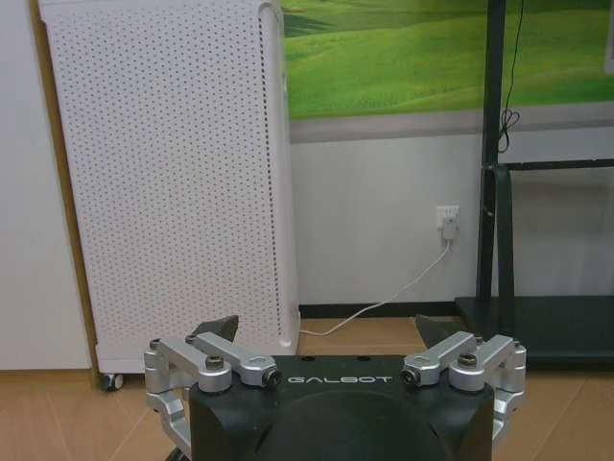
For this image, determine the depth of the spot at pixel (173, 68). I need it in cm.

Roughly 88.8 cm.

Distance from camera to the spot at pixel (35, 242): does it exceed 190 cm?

No.

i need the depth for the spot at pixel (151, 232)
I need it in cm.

Roughly 97.8 cm.

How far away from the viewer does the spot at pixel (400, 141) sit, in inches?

Roughly 53.7 in.

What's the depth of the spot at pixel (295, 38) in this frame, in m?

Roughly 1.314 m.

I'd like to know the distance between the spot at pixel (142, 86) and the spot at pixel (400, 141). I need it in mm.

Roughly 868 mm.

